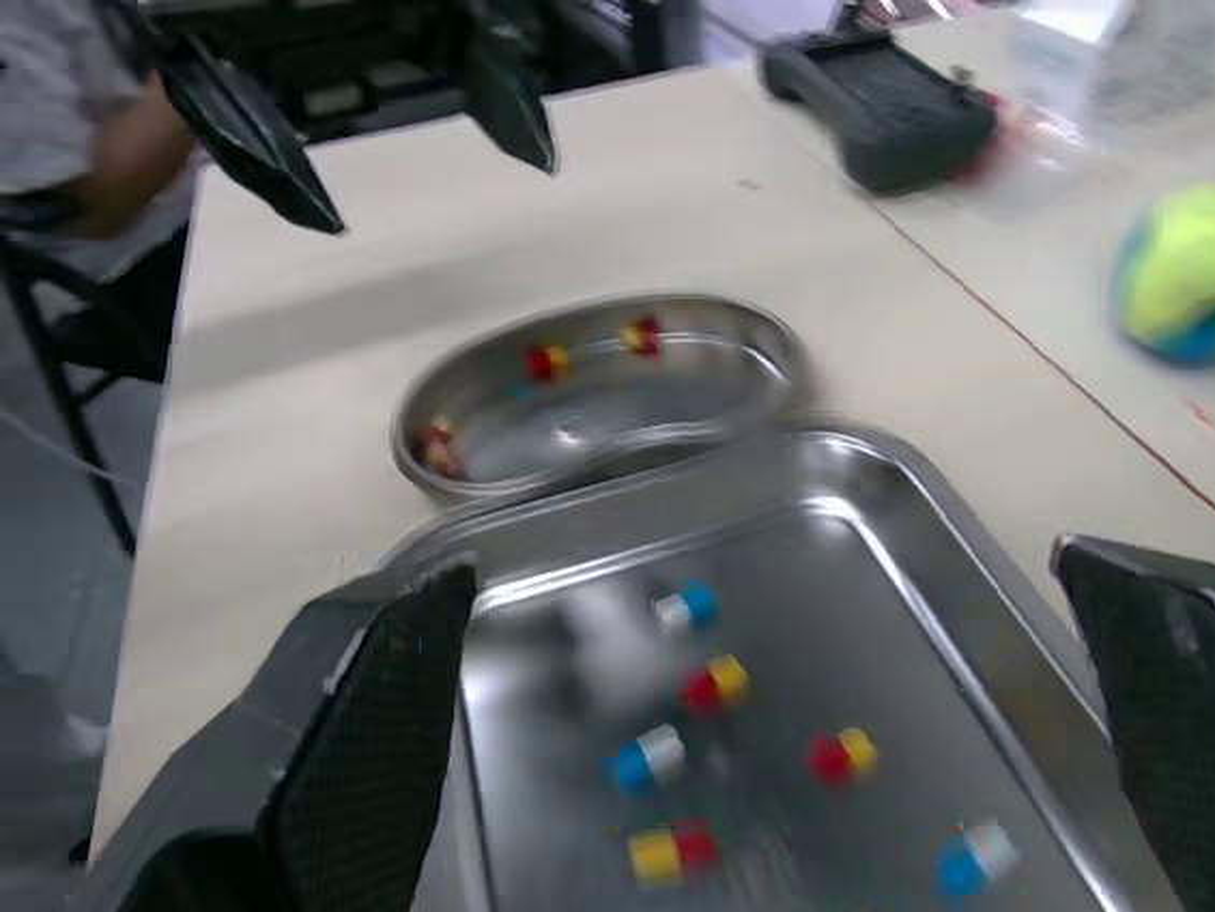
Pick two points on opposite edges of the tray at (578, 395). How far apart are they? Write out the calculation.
Real size ≈ 17.9 cm
Opposite edges: (393, 442), (795, 341)
Size in the image = √((795 - 393)² + (442 - 341)²) = 414 px
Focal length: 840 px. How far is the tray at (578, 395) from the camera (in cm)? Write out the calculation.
Depth = focal length × real size / size in the image = 840 × 17.9 / 414 = 36.3 cm
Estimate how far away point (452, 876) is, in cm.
22.8
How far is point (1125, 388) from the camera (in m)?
0.362
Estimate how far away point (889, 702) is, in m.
0.265
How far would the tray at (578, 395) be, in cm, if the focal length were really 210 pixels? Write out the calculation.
Depth = focal length × real size / size in the image = 210 × 17.9 / 414 = 9.1 cm
